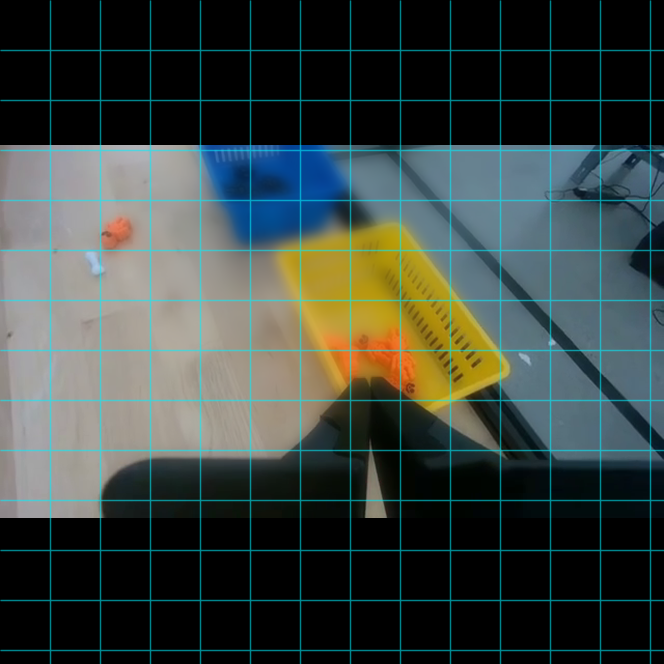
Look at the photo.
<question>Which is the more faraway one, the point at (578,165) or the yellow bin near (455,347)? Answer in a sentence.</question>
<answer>Comparing how far the point at (578,165) and the yellow bin near (455,347) are from the camera, the farther is the point at (578,165).</answer>
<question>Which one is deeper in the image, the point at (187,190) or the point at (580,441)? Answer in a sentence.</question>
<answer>Between the point at (580,441) and the point at (187,190), the more distant from the lens is the point at (580,441).</answer>
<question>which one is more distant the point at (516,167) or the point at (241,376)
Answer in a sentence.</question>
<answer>Of the point at (516,167) and the point at (241,376), the one sitting further away is the point at (516,167).</answer>
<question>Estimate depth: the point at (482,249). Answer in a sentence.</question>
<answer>The point at (482,249) sits 1681 millimeters from the camera.</answer>
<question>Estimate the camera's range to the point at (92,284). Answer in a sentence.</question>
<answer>In this image, the depth of the point at (92,284) is roughly 283 millimeters.</answer>
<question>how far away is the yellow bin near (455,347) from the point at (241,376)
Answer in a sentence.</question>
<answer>Measured in 3D, the distance from the point at (241,376) to the yellow bin near (455,347) is 167 millimeters.</answer>
